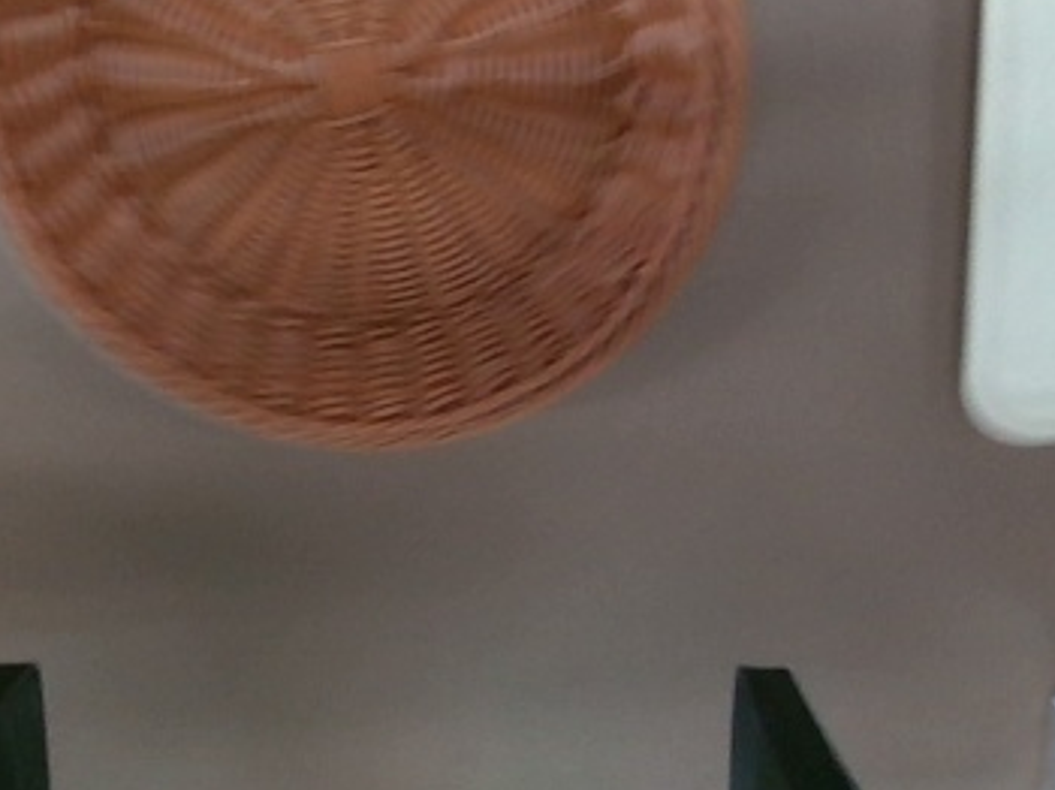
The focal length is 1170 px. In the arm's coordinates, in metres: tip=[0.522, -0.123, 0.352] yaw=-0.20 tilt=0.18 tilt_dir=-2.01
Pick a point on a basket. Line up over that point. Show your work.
Basket: pixel (351, 16)
Where the gripper would land: (485, 158)
Offset right in the picture ≈ -0.053 m
Offset up in the picture ≈ 0.059 m
Picture right, in the arm's axes = (cos(yaw), sin(yaw)) = (cos(-0.20), sin(-0.20)) = (0.980, -0.199)
Picture up, in the arm's axes = (-sin(yaw), cos(yaw)) = (0.199, 0.980)
Move = offset right × picture right + offset up × picture up = -0.053 × (0.980, -0.199) + 0.059 × (0.199, 0.980) = (-0.040, 0.068) m
Goal = tip + move = (0.522, -0.123) + (-0.040, 0.068) = (0.482, -0.055) m
Distance to move = √((-0.040)² + 0.068²) = 0.079 m
Lined up before the move (within 0.02 m)? 0.079 ≥ 0.02, so no
